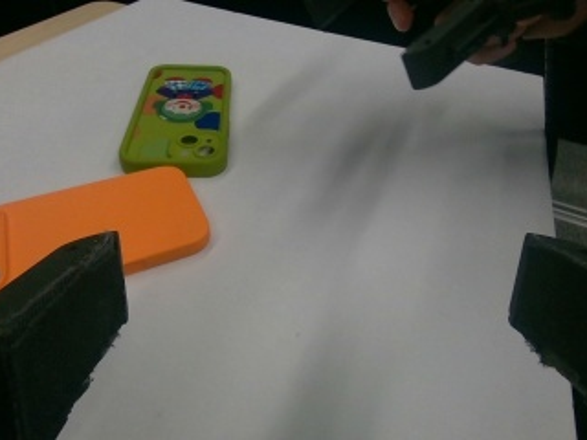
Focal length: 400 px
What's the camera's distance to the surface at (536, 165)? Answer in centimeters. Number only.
32.6
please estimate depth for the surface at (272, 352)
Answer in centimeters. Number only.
19.3
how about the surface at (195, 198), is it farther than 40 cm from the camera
no
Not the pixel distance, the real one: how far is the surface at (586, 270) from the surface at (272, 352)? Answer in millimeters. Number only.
147
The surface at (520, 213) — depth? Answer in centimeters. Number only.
28.3
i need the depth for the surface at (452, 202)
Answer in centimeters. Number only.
28.4
